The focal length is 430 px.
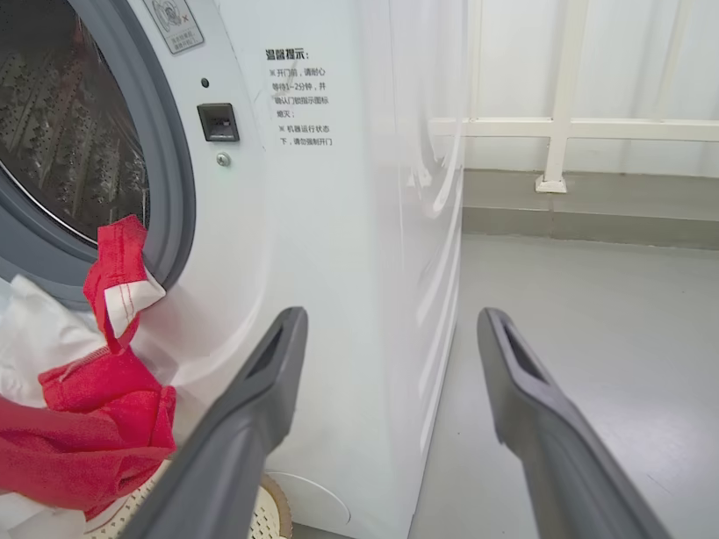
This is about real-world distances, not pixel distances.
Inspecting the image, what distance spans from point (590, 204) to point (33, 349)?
0.961 m

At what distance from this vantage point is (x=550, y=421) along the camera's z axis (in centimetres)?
7.0

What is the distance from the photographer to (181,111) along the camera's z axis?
0.800 feet

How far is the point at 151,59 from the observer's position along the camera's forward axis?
232 millimetres

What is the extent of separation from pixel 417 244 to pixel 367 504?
0.245 metres

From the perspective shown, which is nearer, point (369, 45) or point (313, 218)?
point (369, 45)

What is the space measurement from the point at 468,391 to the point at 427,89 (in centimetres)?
45.3

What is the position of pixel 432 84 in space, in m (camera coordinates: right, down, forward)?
(0.056, -0.142, 0.320)

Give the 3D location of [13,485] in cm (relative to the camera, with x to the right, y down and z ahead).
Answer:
(-20.7, 12.9, 26.0)

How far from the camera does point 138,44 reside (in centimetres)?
22.9

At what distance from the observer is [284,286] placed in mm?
270

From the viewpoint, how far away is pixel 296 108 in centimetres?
20.1

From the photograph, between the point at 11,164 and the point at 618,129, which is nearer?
the point at 11,164

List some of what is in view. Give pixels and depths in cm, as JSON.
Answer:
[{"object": "low grey kerb", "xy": [694, 216], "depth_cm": 81.7}]

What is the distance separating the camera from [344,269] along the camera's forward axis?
0.247 metres

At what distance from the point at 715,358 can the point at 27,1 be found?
3.362ft

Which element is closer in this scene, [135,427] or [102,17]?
[102,17]

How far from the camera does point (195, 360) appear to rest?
1.207ft
